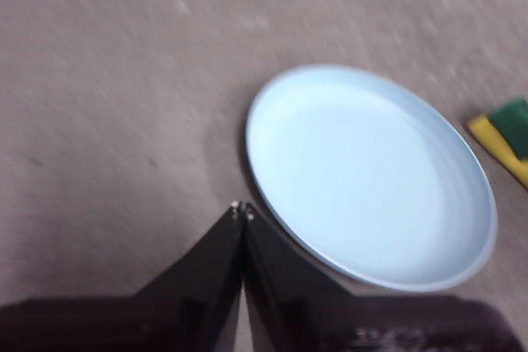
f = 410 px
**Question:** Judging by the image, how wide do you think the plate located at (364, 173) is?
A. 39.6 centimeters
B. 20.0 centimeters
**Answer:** B. 20.0 centimeters

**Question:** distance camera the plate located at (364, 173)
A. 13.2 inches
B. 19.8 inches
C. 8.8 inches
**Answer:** A. 13.2 inches

